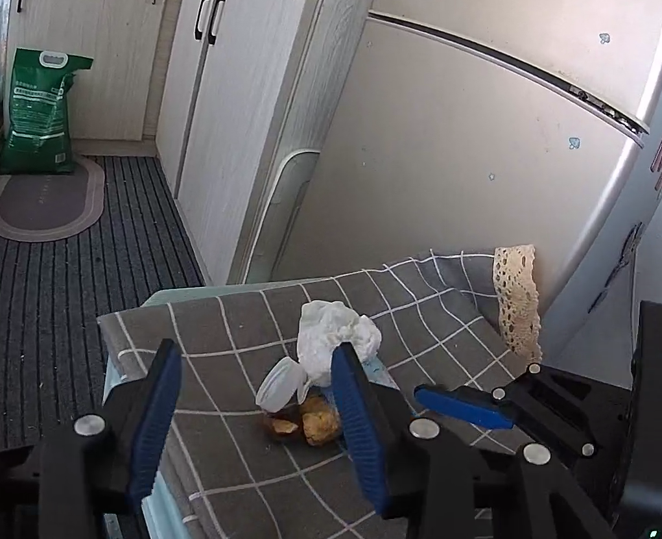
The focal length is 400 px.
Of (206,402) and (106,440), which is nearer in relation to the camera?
(106,440)

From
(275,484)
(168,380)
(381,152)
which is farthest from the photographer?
(381,152)

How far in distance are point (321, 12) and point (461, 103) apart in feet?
0.882

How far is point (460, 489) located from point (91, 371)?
73.4 centimetres

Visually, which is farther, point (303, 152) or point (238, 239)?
point (238, 239)

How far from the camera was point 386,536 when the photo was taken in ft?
0.517

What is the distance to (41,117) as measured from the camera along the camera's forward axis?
0.926m

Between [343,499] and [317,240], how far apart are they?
472 millimetres

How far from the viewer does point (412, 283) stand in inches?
13.30

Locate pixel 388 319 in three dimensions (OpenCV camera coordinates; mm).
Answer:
(44, 38, 300)

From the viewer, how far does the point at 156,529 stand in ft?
0.593

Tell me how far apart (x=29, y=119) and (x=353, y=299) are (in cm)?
121.0

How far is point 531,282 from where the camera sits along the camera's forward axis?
314mm

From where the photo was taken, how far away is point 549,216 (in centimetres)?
31.6

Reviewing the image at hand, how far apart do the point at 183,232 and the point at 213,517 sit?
1023 millimetres

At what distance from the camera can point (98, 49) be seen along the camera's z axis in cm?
98.5

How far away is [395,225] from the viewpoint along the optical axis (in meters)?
0.477

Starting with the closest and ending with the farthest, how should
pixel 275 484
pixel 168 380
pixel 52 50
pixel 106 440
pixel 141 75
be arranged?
pixel 106 440 < pixel 168 380 < pixel 275 484 < pixel 52 50 < pixel 141 75

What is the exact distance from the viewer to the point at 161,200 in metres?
1.150

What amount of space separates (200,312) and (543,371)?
204mm

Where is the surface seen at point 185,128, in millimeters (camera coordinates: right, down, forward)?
(-371, -369, 943)

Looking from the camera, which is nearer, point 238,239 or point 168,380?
point 168,380

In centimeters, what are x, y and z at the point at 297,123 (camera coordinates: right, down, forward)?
(-4.8, -22.7, 59.1)
